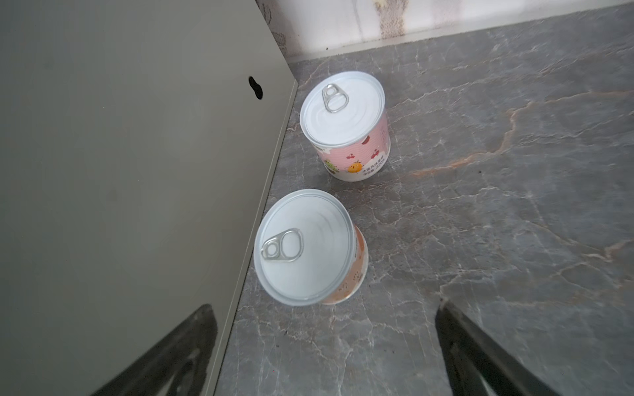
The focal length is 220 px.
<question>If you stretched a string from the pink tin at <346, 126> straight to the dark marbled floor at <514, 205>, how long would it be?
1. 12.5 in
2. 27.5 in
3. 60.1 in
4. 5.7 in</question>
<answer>4</answer>
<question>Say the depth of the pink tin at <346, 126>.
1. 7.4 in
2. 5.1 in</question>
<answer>1</answer>
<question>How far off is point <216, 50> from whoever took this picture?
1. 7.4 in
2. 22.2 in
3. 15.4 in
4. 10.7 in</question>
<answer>1</answer>
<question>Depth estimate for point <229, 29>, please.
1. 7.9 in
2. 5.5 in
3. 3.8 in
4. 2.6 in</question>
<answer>1</answer>
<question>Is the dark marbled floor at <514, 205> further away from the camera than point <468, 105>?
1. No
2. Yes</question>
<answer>1</answer>
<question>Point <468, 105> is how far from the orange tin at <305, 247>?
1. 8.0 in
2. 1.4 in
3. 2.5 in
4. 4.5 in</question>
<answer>1</answer>
